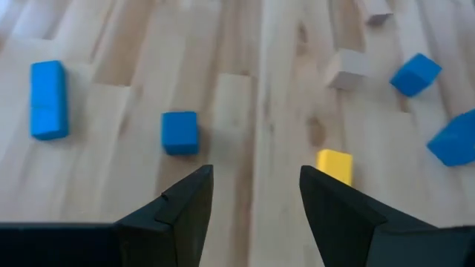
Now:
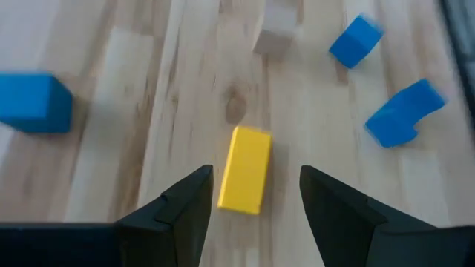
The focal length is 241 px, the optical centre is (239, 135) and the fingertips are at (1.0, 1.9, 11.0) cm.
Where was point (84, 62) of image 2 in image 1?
[202, 101]
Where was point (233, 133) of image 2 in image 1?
[320, 154]
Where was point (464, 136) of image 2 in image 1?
out of view
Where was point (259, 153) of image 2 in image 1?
[344, 170]
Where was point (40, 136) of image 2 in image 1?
[180, 158]
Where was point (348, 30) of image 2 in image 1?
[407, 66]
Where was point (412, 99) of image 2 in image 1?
[470, 124]
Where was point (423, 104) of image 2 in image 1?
out of view
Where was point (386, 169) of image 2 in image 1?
[449, 185]
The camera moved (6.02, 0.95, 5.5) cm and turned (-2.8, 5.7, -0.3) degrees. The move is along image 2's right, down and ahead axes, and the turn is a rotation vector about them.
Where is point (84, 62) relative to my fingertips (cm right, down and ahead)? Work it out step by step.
Same point in image 1: (202, 101)
Lens distortion: small
Corrected for the turn = (202, 101) rotated by (2.8, -5.7, 0.3) degrees = (177, 88)
Shift in x = 177 - 84 = 93 px
Pixels from centre = 177 - 239 = -62 px
Depth = (focal length · move right - pixels from centre · move ahead) / shift = (241 · 6.02 - (-62) · 5.5) / 93 = (1450.82 - (-341)) / 93 = 1791.82 / 93 = 19.3 cm
Right of the camera ≈ -12.6 cm
Down from the camera ≈ -5.9 cm
Offset = (right, down, depth) - fingertips = (-12.6, -5.9, 19.3) - (1.0, 1.9, 11.0) = (-13.6, -7.8, 8.3) cm
Would closing now pinch that exact spot? no
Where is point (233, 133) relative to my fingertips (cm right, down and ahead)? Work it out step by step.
Same point in image 1: (320, 154)
Lens distortion: small
Corrected for the turn = (320, 154) rotated by (2.8, -5.7, 0.3) degrees = (294, 142)
Shift in x = 294 - 233 = 61 px
Pixels from centre = 294 - 239 = 55 px
Depth = (focal length · move right - pixels from centre · move ahead) / shift = (241 · 6.02 - 55 · 5.5) / 61 = (1450.82 - 302.5) / 61 = 1148.32 / 61 = 18.8 cm
Right of the camera = (x - centre x) · depth / focal length = (233 - 239) · 18.8 / 241 = -0.5 cm
Down from the camera = (y - centre y) · depth / focal length = (133 - 135) · 18.8 / 241 = -0.2 cm
Offset = (right, down, depth) - fingertips = (-0.5, -0.2, 18.8) - (1.0, 1.9, 11.0) = (-1.5, -2.1, 7.8) cm
Would closing now pinch that exact spot? no
